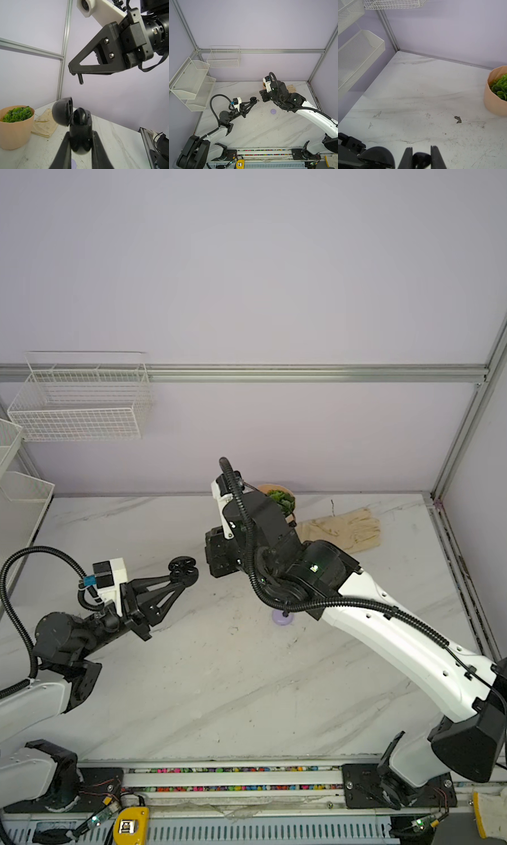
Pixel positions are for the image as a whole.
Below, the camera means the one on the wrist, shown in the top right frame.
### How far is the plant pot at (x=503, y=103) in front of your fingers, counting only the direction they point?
8.1 inches from the fingertips.

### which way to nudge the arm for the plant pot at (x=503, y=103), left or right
Hmm, right.

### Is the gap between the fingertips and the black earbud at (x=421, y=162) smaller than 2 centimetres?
yes

